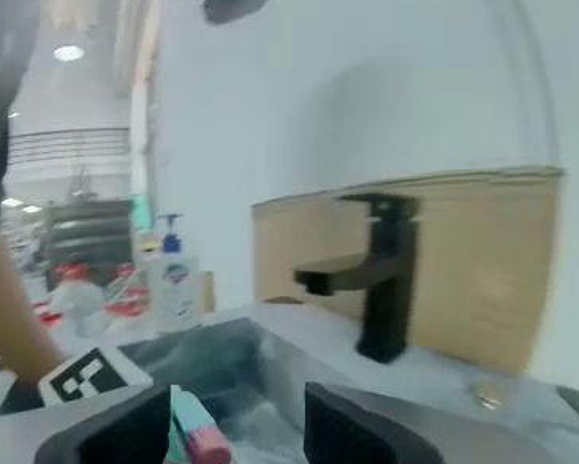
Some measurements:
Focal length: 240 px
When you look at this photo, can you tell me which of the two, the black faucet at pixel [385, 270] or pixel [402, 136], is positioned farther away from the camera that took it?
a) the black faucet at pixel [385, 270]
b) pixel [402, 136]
b) pixel [402, 136]
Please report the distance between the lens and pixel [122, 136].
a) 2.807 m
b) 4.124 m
b) 4.124 m
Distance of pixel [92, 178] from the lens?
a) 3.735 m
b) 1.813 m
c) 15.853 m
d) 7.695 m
a) 3.735 m
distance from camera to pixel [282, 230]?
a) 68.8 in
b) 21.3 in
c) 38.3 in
b) 21.3 in
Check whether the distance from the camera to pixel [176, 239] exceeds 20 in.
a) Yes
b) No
b) No
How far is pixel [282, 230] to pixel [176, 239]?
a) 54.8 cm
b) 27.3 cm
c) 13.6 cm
b) 27.3 cm
